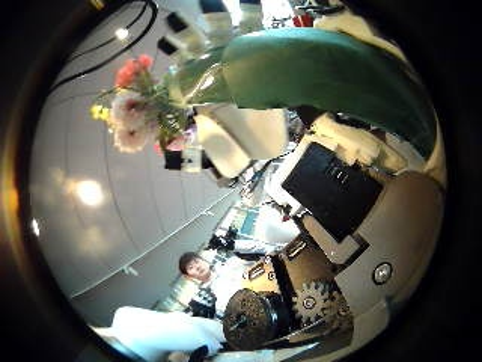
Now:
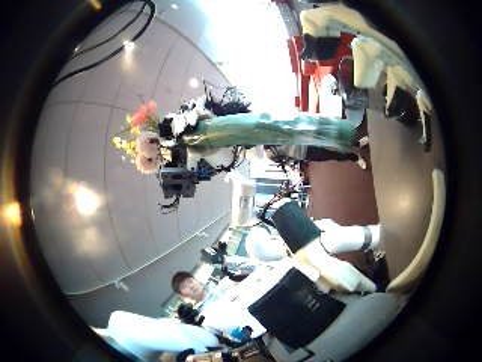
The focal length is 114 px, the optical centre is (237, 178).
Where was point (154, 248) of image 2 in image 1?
[161, 229]
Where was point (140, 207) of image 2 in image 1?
[146, 189]
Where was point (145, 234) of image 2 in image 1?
[152, 216]
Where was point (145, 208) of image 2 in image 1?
[150, 190]
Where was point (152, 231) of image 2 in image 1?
[159, 212]
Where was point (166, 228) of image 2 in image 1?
[172, 208]
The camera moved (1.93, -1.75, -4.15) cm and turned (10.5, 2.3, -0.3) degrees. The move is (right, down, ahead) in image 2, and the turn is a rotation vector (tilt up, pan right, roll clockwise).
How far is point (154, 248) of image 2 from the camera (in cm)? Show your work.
Match in image 1: (161, 229)
Lens distortion: too large to triangulate
Depth ≈ 146.4 cm
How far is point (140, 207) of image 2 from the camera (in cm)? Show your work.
Match in image 1: (146, 189)
Lens distortion: too large to triangulate
Depth ≈ 130.8 cm
